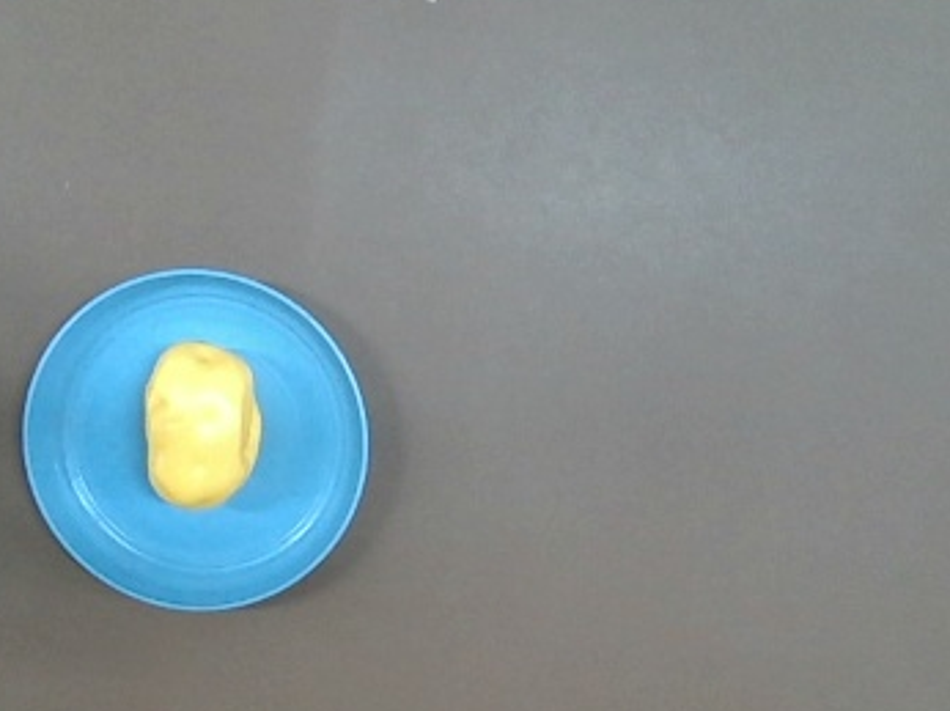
To get the yellow potato @ (201, 413) out of the picture by the longest sideways route, do I slide it right or left?
1. left
2. right
2. right
Two boxes are each made to snugly fit one item, the blue plate @ (221, 558) or the yellow potato @ (201, 413). Which box is made for the yellow potato @ (201, 413), the smaller box or the bigger box?
1. the smaller box
2. the bigger box
1. the smaller box
Does the blue plate @ (221, 558) need a bigger clear spot on the shelf than the yellow potato @ (201, 413) before the robot sets it down?
1. yes
2. no
1. yes
